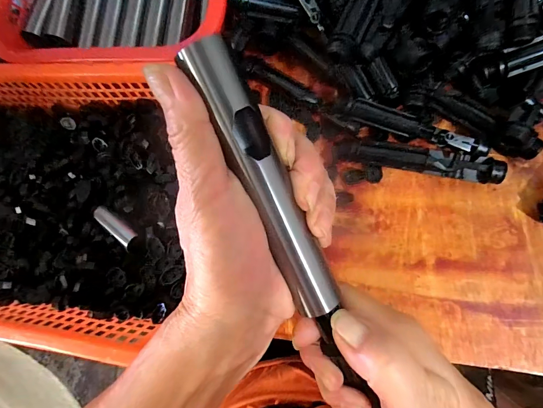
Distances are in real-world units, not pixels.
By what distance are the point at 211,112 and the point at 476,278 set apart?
28.5cm

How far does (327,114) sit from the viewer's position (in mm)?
328

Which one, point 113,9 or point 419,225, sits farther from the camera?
point 113,9

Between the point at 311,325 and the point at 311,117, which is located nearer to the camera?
the point at 311,325

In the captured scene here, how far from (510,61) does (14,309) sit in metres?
0.49

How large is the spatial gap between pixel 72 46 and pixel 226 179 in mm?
312

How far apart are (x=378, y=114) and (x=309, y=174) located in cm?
18.6

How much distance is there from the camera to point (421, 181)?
31.5 cm

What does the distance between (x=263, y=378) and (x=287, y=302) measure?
9.09 inches

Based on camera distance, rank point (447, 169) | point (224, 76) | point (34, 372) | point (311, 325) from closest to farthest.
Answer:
point (224, 76)
point (311, 325)
point (447, 169)
point (34, 372)

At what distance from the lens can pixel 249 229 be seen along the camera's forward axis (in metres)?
0.14

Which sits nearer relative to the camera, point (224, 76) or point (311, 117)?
point (224, 76)

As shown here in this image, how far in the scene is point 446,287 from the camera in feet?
0.97

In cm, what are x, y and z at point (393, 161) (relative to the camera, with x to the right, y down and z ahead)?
(11.7, -4.0, 30.3)

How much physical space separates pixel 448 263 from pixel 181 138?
0.897 ft

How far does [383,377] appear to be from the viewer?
143mm

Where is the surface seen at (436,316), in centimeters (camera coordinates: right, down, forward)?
(15.2, 10.4, 29.3)

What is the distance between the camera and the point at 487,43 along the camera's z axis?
0.26 metres

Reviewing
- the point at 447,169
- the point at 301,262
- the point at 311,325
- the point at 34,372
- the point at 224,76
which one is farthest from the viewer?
the point at 34,372

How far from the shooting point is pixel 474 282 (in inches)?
11.49

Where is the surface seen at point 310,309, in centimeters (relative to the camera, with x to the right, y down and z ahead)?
(2.1, 5.6, 16.8)

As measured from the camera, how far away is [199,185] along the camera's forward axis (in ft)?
0.44

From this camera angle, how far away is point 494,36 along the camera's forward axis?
25.3 centimetres
